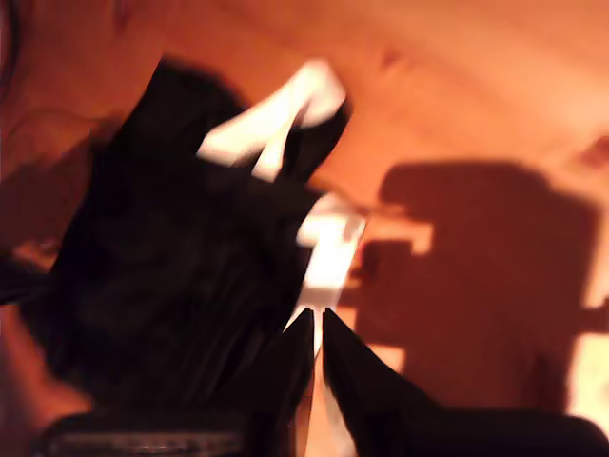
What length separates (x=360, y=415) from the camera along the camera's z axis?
0.254 ft

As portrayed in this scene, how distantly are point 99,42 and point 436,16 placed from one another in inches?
13.36

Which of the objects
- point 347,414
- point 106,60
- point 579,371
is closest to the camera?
point 347,414

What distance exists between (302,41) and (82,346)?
11.98 inches

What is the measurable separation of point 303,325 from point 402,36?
0.864 feet

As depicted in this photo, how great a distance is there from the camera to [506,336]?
0.820ft

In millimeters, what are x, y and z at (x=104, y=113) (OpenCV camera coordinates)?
(-201, -112, 424)

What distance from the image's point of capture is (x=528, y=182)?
260mm

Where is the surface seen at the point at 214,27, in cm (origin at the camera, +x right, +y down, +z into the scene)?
(-8.5, -17.9, 38.6)

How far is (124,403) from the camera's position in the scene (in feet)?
1.082

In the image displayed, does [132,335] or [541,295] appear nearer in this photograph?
[541,295]

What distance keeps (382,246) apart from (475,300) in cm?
6.6

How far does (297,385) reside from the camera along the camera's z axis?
0.305ft

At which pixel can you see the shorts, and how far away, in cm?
[171, 268], 33.4 cm

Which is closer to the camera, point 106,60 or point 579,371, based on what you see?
point 579,371

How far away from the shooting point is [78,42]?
0.461m

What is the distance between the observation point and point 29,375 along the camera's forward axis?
39.8 centimetres

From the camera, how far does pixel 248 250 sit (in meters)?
0.314
